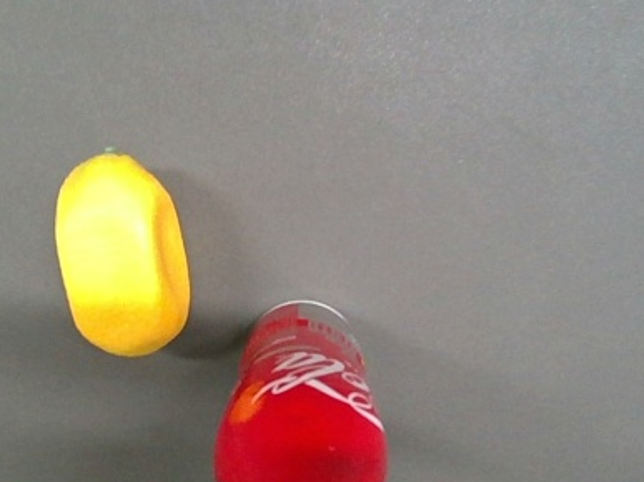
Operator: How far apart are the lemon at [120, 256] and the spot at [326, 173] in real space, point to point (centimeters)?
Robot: 9.5
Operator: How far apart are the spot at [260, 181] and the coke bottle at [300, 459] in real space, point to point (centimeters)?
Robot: 15.9
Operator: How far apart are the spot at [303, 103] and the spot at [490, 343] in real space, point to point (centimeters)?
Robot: 13.5
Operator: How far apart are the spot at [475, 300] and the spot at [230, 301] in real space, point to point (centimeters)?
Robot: 10.9
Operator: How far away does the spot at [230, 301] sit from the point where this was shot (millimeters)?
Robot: 282
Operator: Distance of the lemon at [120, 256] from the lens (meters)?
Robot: 0.230
